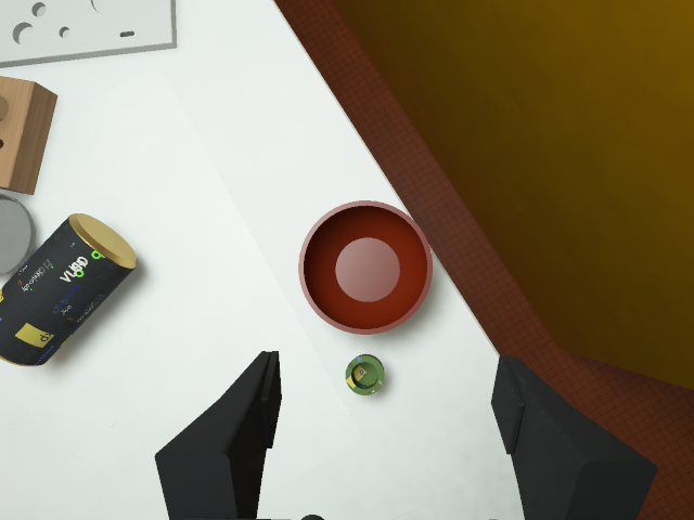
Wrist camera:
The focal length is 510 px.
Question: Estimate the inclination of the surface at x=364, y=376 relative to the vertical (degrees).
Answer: 89°

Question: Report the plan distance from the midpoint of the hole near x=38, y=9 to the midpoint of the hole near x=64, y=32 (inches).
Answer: 1.4 in

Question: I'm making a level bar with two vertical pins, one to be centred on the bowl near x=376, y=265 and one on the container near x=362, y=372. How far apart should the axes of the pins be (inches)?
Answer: 3.4 in

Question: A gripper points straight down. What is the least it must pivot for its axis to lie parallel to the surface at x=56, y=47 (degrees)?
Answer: 90°

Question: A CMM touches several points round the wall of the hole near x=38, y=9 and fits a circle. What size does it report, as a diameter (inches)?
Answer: 0.6 in

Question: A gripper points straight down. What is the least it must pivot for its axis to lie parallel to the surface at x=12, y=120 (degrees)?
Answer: 90°

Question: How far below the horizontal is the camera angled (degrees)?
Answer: 83°

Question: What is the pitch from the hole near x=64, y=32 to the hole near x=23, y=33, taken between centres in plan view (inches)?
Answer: 1.6 in

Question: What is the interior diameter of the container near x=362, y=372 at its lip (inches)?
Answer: 0.9 in

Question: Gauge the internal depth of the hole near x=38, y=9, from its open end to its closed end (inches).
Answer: 0.3 in

